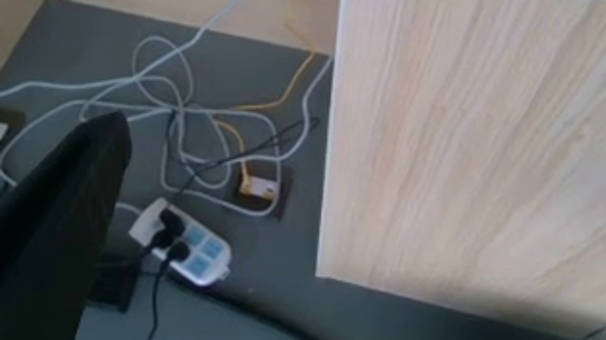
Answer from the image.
(1) How far is pixel column 199, row 183 from me, looking through this camera? Use inches.
Solution: Pixel column 199, row 183 has a depth from the camera of 42.8 in.
(2) Range to pixel column 428, row 20? Use inches.
Solution: The camera is separated from pixel column 428, row 20 by 17.2 in.
(3) Estimate the camera's range to the cabinet drawers located at column 583, row 166. Use inches.
Solution: The depth of the cabinet drawers located at column 583, row 166 is 21.5 in.
(4) Which is the more distant of pixel column 329, row 244 and pixel column 199, row 221?
Solution: From the camera's viewpoint, the farther of pixel column 329, row 244 and pixel column 199, row 221 is pixel column 199, row 221.
